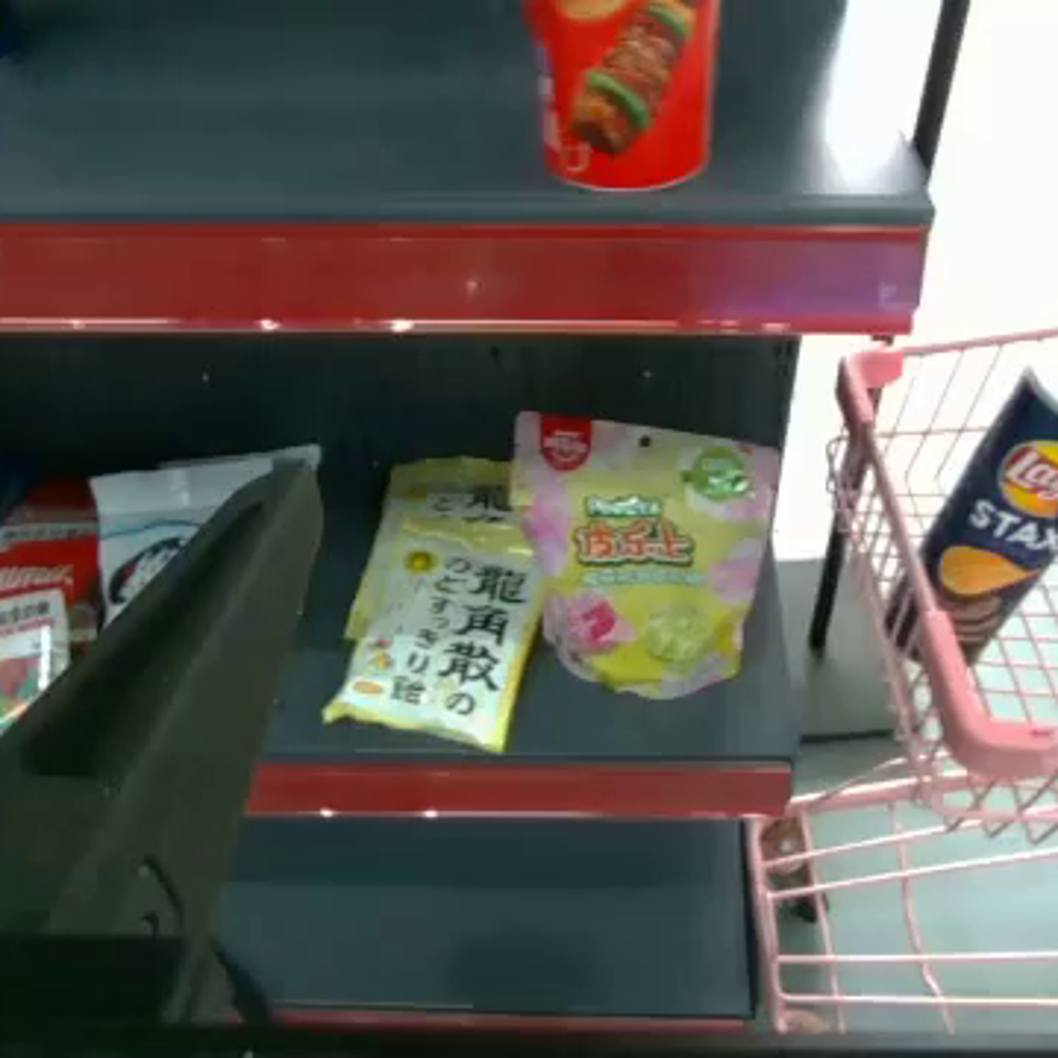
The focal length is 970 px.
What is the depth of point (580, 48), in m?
0.338
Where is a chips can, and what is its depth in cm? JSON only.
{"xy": [624, 48], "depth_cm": 33.5}
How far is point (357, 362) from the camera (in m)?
0.794
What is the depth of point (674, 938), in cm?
97.9
